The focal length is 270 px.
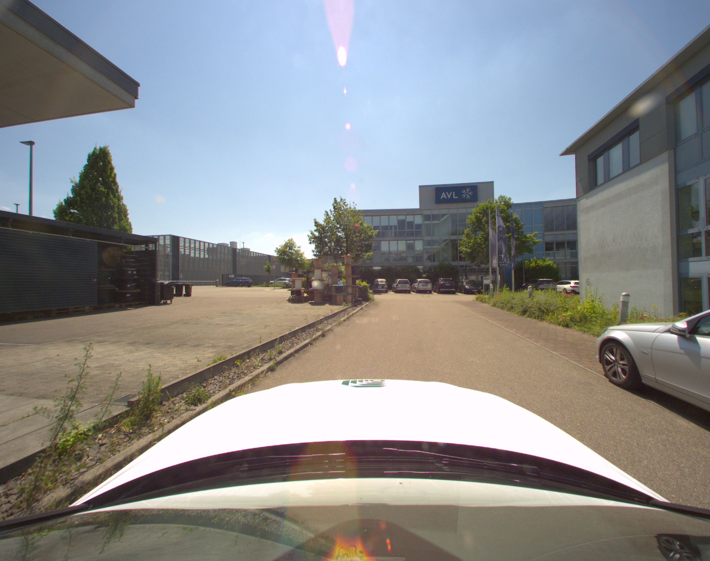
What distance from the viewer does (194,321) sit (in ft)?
29.3

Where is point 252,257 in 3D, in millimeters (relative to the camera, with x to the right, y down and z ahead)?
(-29076, -5741, 71990)

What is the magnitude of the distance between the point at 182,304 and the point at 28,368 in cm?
1207

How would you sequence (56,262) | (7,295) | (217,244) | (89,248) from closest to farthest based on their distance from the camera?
(7,295), (56,262), (89,248), (217,244)

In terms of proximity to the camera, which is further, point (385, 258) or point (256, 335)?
point (385, 258)

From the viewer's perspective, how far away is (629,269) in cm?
1174

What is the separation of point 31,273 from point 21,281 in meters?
0.38

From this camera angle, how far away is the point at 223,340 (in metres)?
6.10

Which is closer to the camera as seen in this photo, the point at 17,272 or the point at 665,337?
the point at 665,337

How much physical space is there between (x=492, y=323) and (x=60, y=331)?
13.0 meters

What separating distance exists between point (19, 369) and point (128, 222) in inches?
697

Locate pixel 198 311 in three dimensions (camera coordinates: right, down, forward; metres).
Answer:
(-7.11, 1.43, 11.71)

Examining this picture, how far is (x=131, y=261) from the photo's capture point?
13.3 metres

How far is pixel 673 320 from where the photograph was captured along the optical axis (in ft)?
9.52

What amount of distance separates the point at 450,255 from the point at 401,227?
425 inches

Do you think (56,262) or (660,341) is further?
(56,262)

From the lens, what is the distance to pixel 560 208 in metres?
34.2

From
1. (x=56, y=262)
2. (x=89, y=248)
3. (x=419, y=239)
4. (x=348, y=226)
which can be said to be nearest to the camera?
(x=56, y=262)

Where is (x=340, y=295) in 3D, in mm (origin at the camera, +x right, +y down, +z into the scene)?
(-1084, 905, 15021)

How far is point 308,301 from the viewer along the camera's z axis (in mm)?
16559

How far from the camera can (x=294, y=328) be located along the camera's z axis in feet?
24.4

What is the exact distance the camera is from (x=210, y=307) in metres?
13.5

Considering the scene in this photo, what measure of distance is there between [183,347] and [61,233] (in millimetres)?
10387
